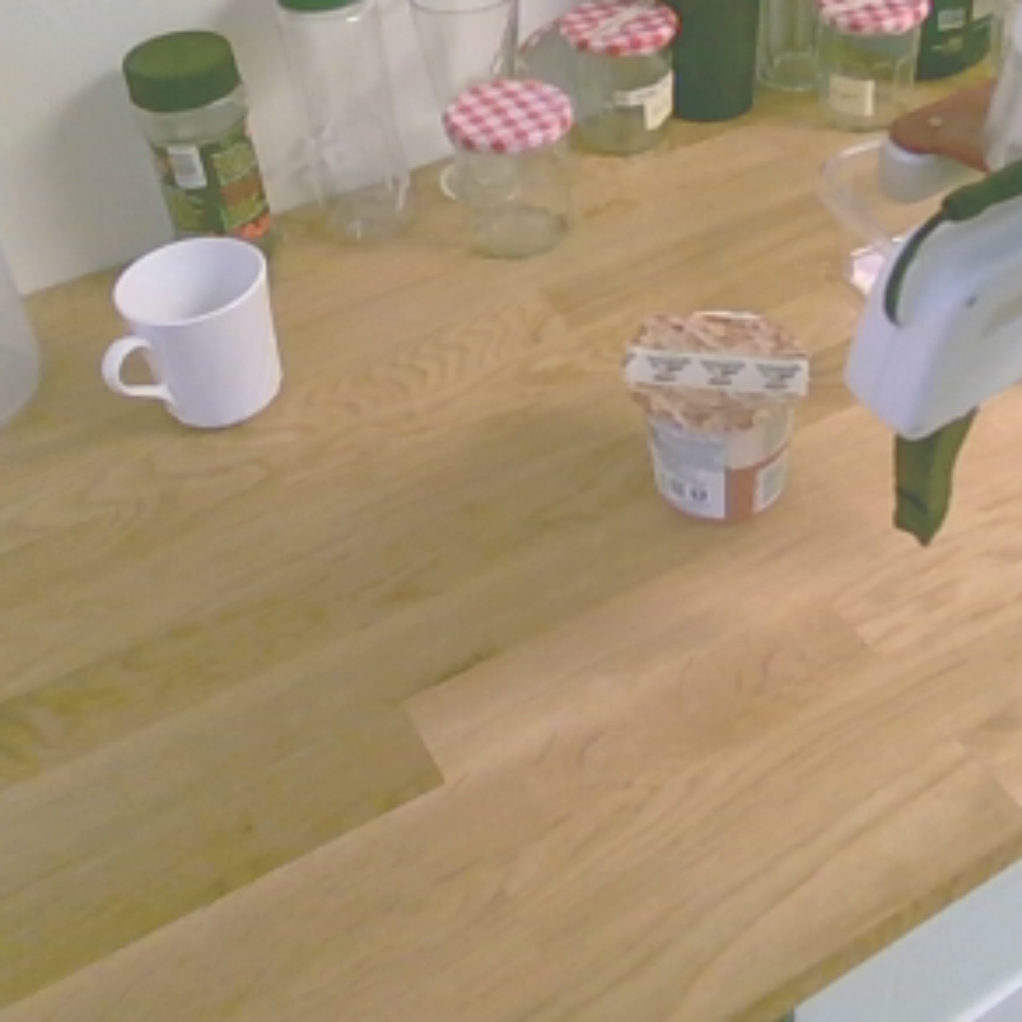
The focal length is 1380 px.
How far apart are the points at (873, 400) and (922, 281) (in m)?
0.054
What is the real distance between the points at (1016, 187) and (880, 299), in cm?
5.9
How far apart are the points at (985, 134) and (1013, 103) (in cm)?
2.7
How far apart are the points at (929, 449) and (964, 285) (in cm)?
11.2
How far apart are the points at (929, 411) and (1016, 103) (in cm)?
11.1
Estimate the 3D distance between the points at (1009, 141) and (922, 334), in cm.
7.5
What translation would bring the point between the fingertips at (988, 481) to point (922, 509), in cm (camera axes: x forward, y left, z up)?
-3.6, 3.7, -0.7
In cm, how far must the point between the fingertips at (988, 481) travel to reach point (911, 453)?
7.1
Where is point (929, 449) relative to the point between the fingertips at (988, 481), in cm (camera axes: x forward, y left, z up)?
-6.5, 4.1, 2.1
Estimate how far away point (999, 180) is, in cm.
46.3
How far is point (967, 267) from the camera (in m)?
0.457
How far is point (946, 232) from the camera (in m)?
0.458
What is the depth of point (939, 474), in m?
0.551
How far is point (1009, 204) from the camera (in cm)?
47.3
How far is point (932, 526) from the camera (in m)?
0.577
